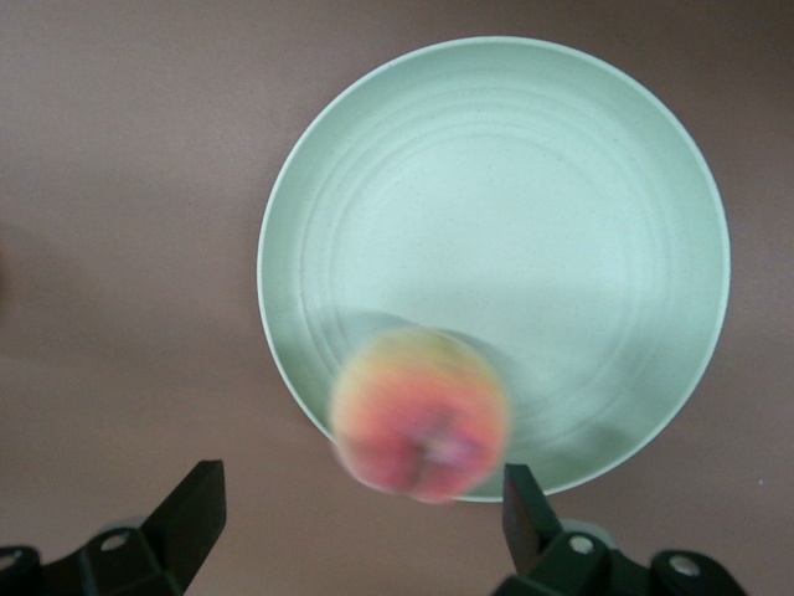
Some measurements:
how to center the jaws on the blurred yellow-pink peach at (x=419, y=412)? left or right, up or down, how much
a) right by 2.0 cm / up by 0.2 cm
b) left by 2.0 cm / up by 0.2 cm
a)
